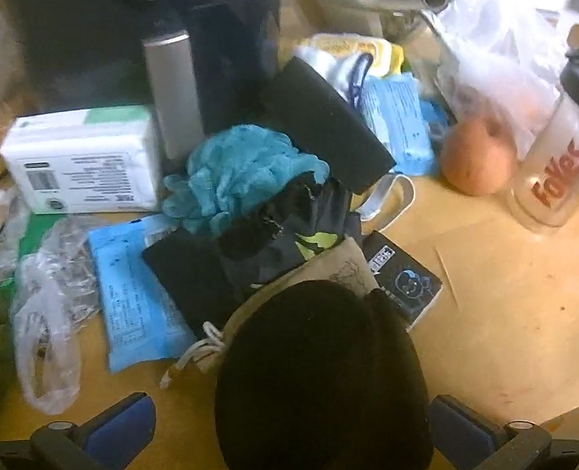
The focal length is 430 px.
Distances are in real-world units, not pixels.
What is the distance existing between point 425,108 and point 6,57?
0.514 meters

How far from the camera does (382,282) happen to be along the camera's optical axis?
312 millimetres

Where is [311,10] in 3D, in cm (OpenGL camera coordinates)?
(2.7, 28.3, -48.6)

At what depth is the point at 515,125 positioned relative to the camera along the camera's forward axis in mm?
385

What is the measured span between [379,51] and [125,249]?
0.355 meters

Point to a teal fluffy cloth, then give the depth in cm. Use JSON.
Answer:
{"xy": [238, 179], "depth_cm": 28.2}

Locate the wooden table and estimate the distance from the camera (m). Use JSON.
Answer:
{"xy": [529, 319], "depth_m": 0.332}

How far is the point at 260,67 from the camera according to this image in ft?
1.311

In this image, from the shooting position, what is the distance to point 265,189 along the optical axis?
0.276 metres

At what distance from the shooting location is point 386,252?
1.078ft

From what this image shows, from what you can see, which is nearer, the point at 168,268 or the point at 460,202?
the point at 168,268

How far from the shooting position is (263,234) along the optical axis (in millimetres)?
263

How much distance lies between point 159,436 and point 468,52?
1.571ft

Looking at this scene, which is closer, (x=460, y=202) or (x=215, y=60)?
(x=215, y=60)

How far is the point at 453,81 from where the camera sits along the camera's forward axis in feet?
1.474

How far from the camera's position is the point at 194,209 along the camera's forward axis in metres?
0.310

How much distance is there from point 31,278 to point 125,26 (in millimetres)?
208

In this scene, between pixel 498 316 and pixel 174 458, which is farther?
pixel 498 316

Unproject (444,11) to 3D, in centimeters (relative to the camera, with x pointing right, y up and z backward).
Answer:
(17.5, 26.5, -42.9)

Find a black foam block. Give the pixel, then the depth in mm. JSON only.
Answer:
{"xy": [331, 127], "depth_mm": 306}
